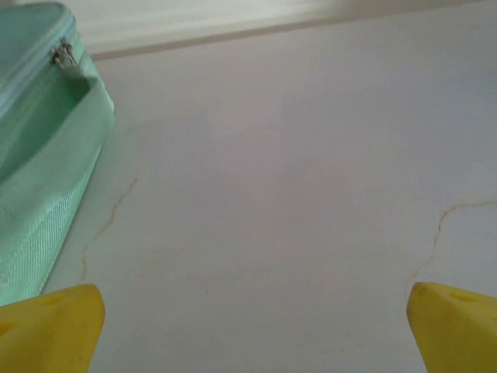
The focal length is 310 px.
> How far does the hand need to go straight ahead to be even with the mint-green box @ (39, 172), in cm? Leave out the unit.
8.9
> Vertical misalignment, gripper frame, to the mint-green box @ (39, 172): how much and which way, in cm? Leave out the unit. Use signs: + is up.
+0.4
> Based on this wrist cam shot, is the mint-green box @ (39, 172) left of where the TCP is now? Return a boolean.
true
